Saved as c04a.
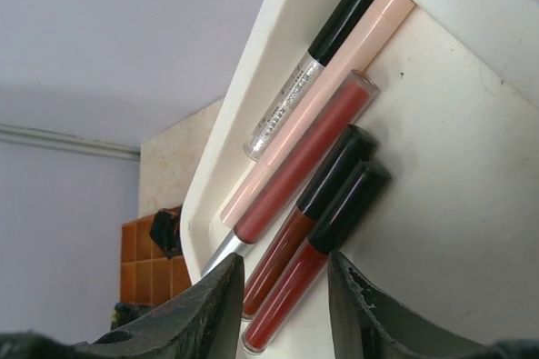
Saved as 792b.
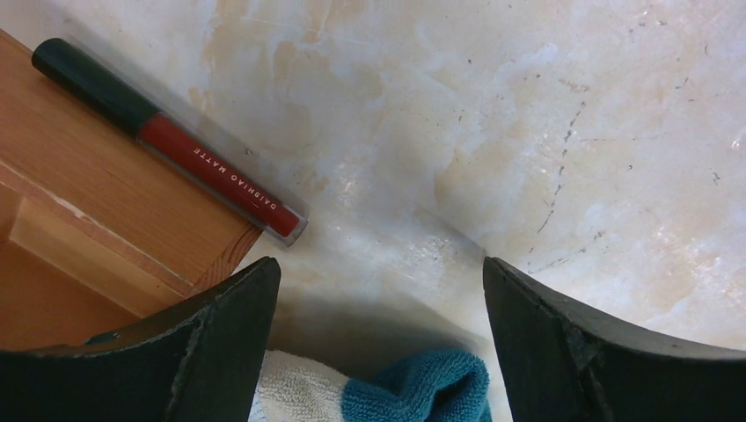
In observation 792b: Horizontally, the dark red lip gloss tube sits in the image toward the left.
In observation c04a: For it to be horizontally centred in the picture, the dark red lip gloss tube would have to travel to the left.
